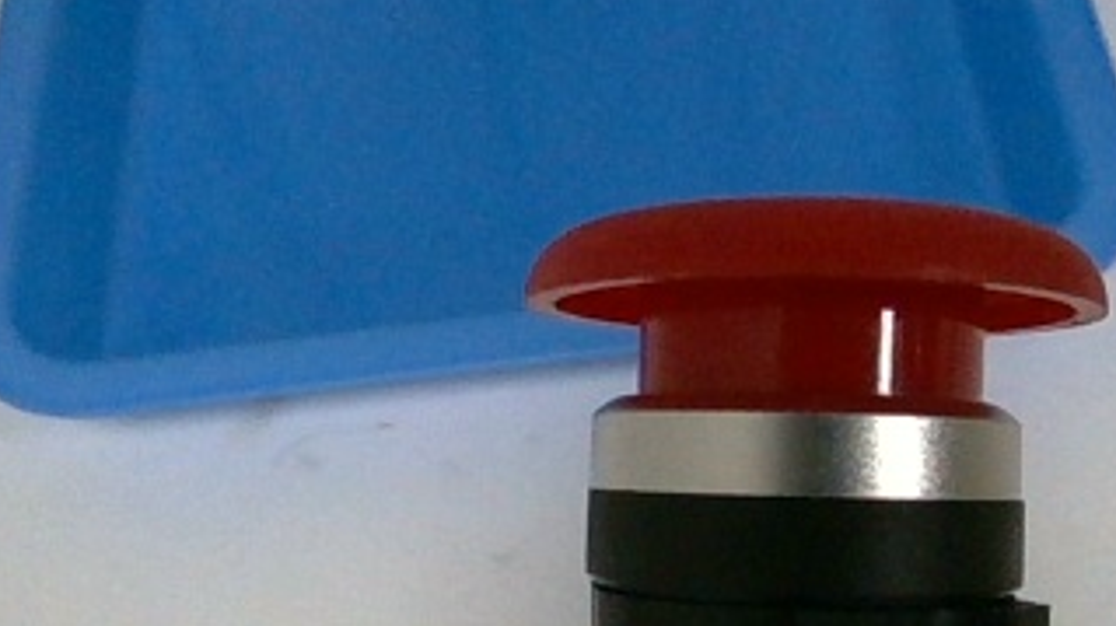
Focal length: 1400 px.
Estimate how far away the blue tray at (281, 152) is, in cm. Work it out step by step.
Physical size ≈ 27.4 cm
Opposite edges: (1, 19), (1093, 19)
Size in pixels = 1093 − 1 = 1092 px
Distance from the camera = focal length × physical size ÷ size in pixels = 1400 × 27.4 ÷ 1092 = 35.1 cm
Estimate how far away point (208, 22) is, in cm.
38.6
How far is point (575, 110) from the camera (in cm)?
36.4
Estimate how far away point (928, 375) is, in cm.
8.5
